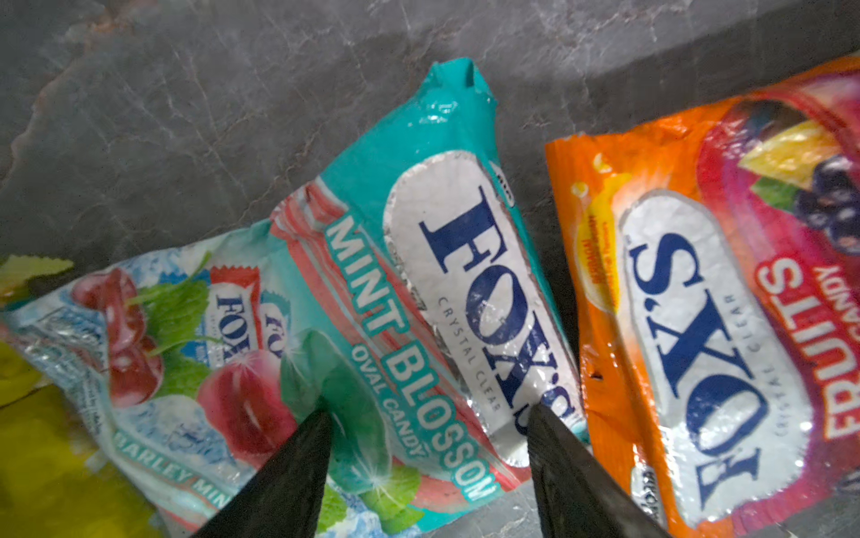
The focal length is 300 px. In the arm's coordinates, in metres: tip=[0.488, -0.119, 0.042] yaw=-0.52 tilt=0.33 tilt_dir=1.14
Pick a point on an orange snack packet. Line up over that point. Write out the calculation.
Orange snack packet: at (709, 204)
Where the gripper would land: (430, 426)
Error right in the image ≈ 0.070 m
Error up in the image ≈ 0.065 m
Image right, in the arm's axes = (cos(yaw), sin(yaw)) = (cos(-0.52), sin(-0.52)) = (0.868, -0.497)
Image up, in the arm's axes = (-sin(yaw), cos(yaw)) = (0.497, 0.868)
Move = error right × image right + error up × image up = 0.070 × (0.868, -0.497) + 0.065 × (0.497, 0.868) = (0.093, 0.022) m
Target = tip + move = (0.488, -0.119) + (0.093, 0.022) = (0.581, -0.097) m
Distance to move = √(0.093² + 0.022²) = 0.096 m
Lined up before moving (within 0.02 m)? 0.096 ≥ 0.02, so no
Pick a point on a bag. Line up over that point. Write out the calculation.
Bag: at (371, 307)
Where the gripper would land: (430, 426)
Error right in the image ≈ -0.015 m
Error up in the image ≈ 0.041 m
Image right, in the arm's axes = (cos(yaw), sin(yaw)) = (cos(-0.52), sin(-0.52)) = (0.868, -0.497)
Image up, in the arm's axes = (-sin(yaw), cos(yaw)) = (0.497, 0.868)
Move = error right × image right + error up × image up = -0.015 × (0.868, -0.497) + 0.041 × (0.497, 0.868) = (0.007, 0.043) m
Target = tip + move = (0.488, -0.119) + (0.007, 0.043) = (0.495, -0.076) m
Distance to move = √(0.007² + 0.043²) = 0.044 m
Lined up before moving (within 0.02 m)? 0.044 ≥ 0.02, so no
